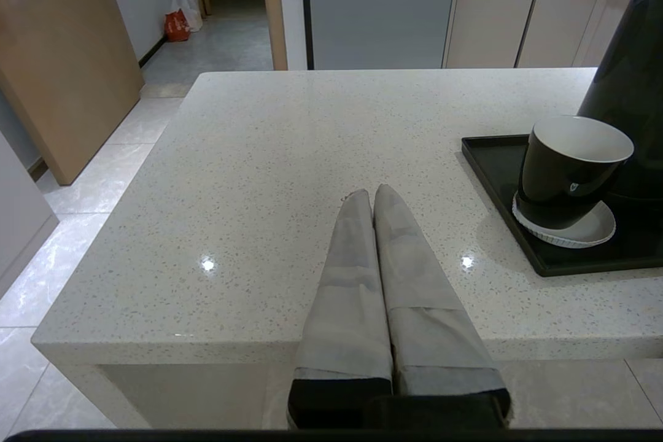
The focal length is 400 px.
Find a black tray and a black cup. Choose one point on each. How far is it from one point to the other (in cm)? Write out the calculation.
Black tray: at (652, 243), depth: about 41.4 cm
Black cup: at (578, 149), depth: about 39.8 cm
Gap across the image: about 12.9 cm
Depth gap = 41.4 - 39.8 = 1.6 cm
Total distance = sqrt(gap across the image^2 + depth gap^2) = sqrt(12.9^2 + 1.6^2) = 13.0 cm
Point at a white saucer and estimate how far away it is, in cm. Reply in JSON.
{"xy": [592, 231], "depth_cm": 42.0}
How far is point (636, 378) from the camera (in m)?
1.15
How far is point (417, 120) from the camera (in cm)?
62.6
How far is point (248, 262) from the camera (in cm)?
40.4
